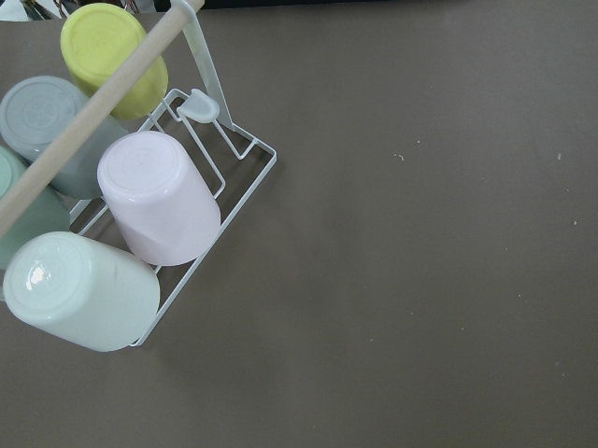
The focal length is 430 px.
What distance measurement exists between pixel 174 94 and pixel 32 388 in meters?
0.31

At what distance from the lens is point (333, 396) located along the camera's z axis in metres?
0.39

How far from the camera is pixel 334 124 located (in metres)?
0.45

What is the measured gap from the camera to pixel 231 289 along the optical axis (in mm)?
408

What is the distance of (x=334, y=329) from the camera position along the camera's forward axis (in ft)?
1.31

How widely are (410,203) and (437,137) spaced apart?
7.9 centimetres

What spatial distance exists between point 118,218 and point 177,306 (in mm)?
145

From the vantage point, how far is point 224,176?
1.427 ft

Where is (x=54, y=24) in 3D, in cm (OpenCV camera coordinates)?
(-26.8, -22.1, 47.4)

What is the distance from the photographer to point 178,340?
0.40m

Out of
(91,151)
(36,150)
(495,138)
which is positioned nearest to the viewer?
(36,150)

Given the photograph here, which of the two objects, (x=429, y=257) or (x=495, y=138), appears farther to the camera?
(x=495, y=138)

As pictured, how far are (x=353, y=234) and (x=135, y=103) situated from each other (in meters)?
0.23

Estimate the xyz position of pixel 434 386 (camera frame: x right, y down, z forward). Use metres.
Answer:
(0.121, 0.144, 0.390)

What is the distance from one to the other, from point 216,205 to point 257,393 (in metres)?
0.17

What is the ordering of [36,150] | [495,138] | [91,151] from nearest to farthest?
[36,150]
[91,151]
[495,138]

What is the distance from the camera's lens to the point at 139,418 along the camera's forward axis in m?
0.38

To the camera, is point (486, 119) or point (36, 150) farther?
point (486, 119)

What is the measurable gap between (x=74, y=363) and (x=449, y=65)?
47.8 centimetres

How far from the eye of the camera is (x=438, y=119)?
0.46 m

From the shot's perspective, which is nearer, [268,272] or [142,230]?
[142,230]

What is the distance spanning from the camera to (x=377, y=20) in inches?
19.05

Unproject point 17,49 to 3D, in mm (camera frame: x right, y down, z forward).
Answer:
(-303, -190, 463)
